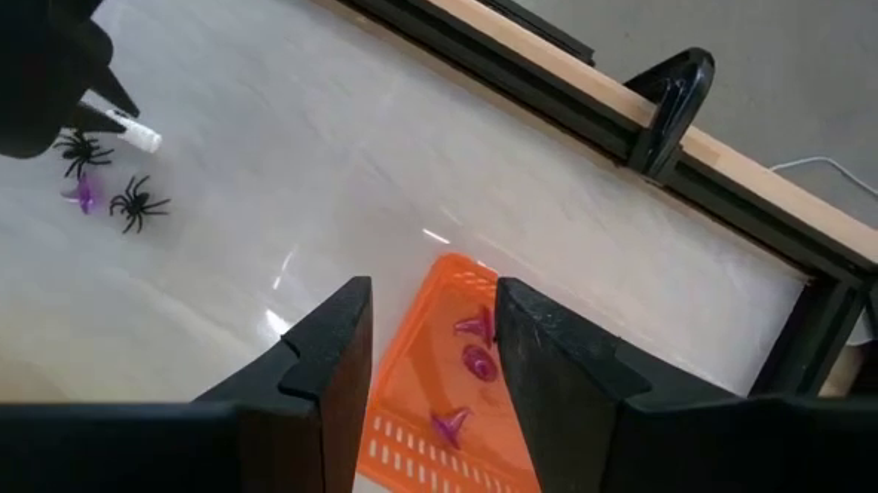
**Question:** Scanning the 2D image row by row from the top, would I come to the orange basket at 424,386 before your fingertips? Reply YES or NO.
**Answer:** NO.

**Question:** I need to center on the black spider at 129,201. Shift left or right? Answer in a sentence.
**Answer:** To grasp the black spider at 129,201, the jaws have to slide left.

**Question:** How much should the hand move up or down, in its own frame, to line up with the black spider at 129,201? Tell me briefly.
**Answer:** Go 31 millimetres down.

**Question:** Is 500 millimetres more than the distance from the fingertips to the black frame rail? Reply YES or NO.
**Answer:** YES

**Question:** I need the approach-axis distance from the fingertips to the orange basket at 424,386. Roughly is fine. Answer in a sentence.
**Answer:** Measured along the approach axis, the fingertips are short of the orange basket by 131 millimetres.

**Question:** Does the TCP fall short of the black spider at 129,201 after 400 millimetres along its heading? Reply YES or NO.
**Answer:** NO

